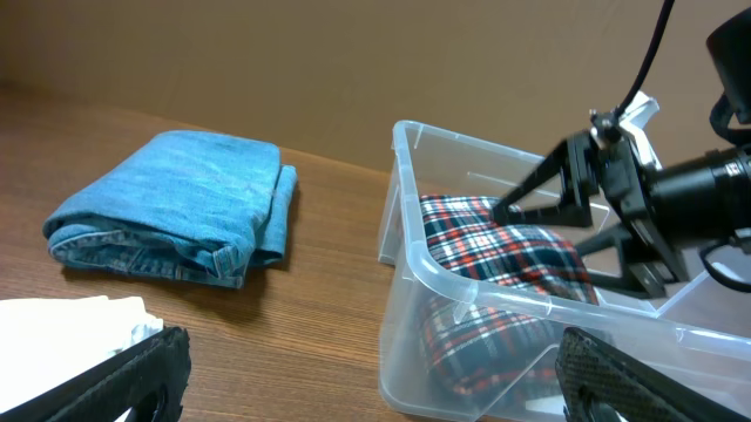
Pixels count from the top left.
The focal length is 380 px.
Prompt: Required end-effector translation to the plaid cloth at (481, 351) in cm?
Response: 6.4 cm right, 10.4 cm down and 9.9 cm forward.

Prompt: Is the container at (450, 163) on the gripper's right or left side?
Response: Right.

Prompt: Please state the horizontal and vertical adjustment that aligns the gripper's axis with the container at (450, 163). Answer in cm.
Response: 8.4 cm right and 7.2 cm down.

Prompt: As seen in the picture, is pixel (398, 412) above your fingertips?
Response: No.

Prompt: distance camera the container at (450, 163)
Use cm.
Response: Approximately 44.2 cm.

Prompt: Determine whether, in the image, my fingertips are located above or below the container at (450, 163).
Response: Below.

